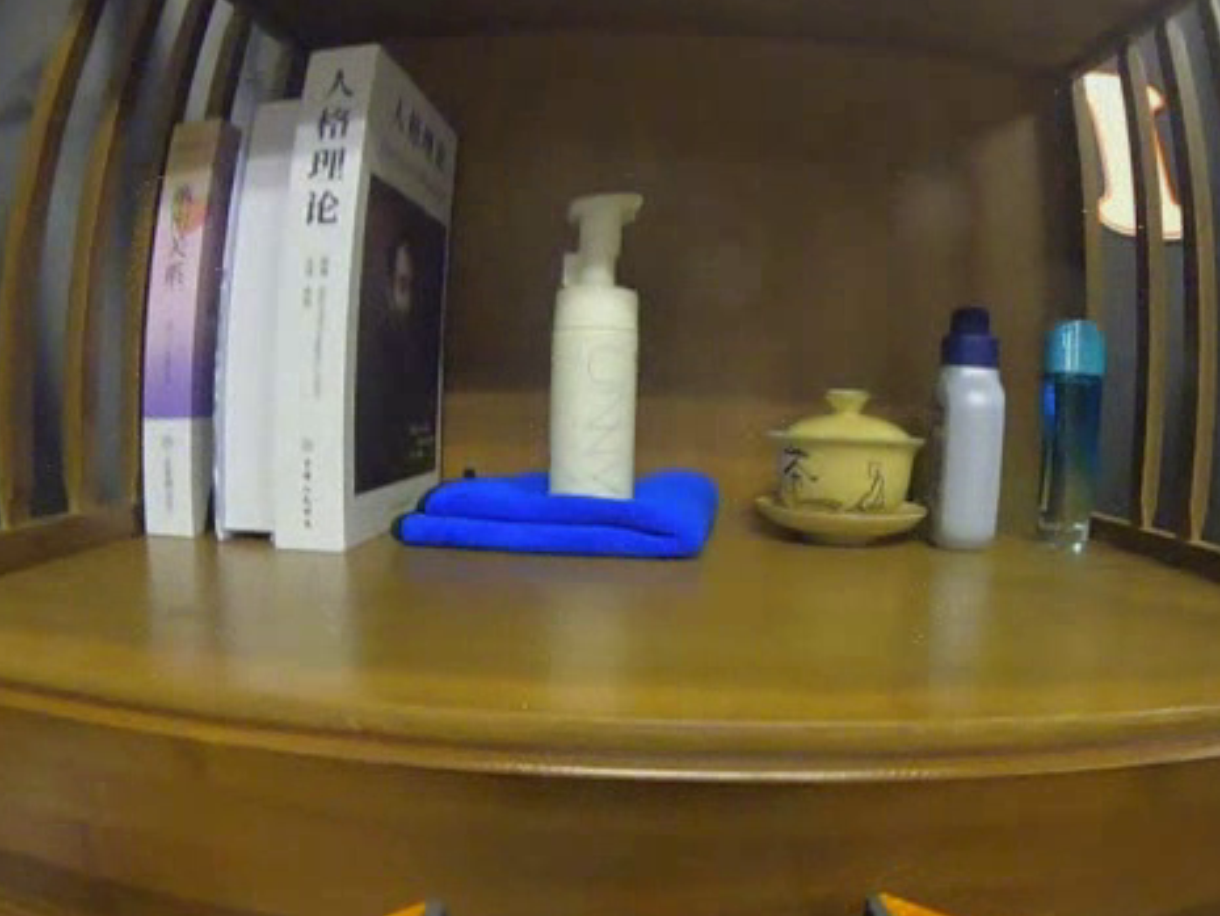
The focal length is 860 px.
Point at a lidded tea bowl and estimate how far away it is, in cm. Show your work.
Pixel: (843, 463)
Edge pixels: (775, 467), (914, 467)
Apparent size = 914 - 775 = 139 px
Real size ≈ 6.8 cm
Distance = focal length · real size / apparent size = 860 · 6.8 / 139 = 42.1 cm
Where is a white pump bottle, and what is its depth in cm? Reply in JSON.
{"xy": [594, 358], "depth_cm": 40.5}
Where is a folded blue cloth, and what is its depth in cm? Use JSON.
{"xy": [562, 513], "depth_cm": 37.6}
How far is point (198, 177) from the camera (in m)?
0.332
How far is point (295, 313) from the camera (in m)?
0.335
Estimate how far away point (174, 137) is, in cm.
32.8
